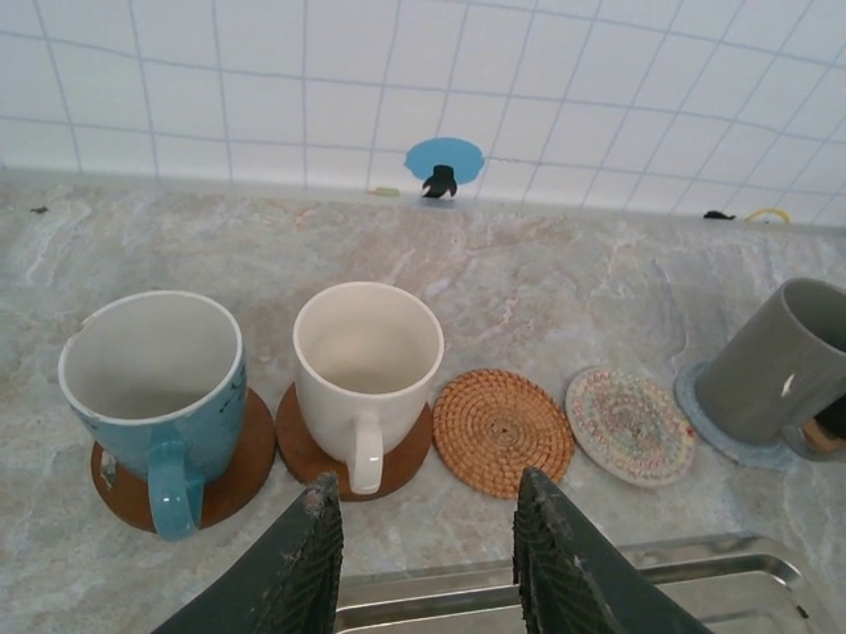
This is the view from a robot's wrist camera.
**Question:** Which is farther from the spot the photo was taken from, the blue cup located at x=151, y=370 or the round brown coaster located at x=500, y=425?
**Answer:** the round brown coaster

**Question:** I need the width of the round brown coaster located at x=500, y=425.
**Answer:** 4.1 inches

**Question:** Taking depth into account, what's the distance between the woven coaster located at x=629, y=425 and the steel tray located at x=742, y=584?
**Answer:** 4.9 inches

**Question:** Jaw opening for the woven coaster located at x=629, y=425?
**Answer:** 4.1 inches

**Question:** Which object, the woven coaster located at x=629, y=425 or the white cup located at x=368, y=342, has more distance to the camera?
**Answer:** the woven coaster

**Question:** How far off is the steel tray from whoever took this picture?
**Answer:** 13.4 inches

